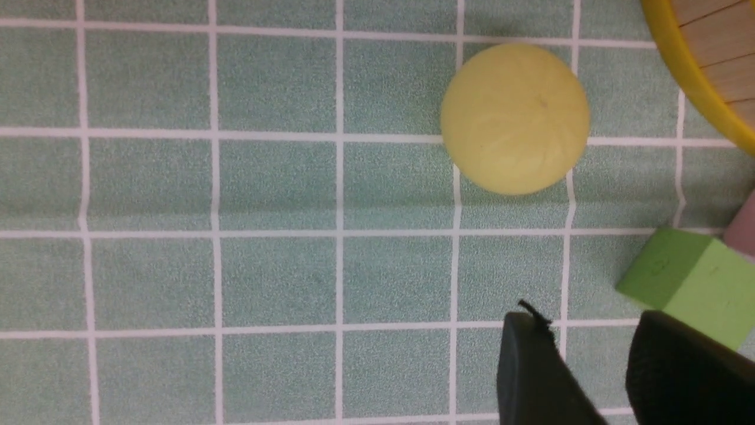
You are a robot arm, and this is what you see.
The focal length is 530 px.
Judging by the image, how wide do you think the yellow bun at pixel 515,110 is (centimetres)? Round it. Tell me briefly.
About 5 centimeters across.
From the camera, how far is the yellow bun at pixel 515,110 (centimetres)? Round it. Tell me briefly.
Roughly 19 centimeters.
